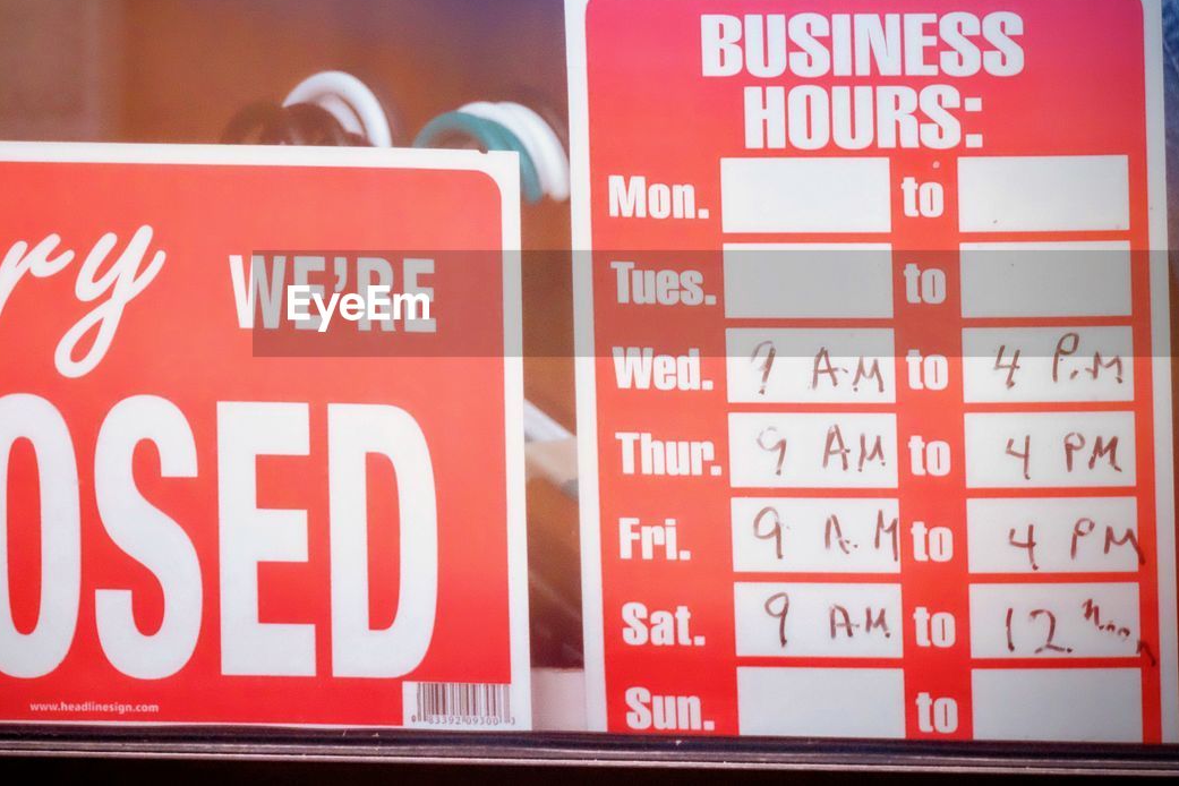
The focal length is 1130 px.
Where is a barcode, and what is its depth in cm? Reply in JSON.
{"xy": [458, 703], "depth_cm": 39.4}
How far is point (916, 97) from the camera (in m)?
0.39
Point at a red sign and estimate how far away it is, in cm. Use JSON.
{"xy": [874, 358], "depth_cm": 38.4}
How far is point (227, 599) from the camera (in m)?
0.39
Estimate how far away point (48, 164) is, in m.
0.39
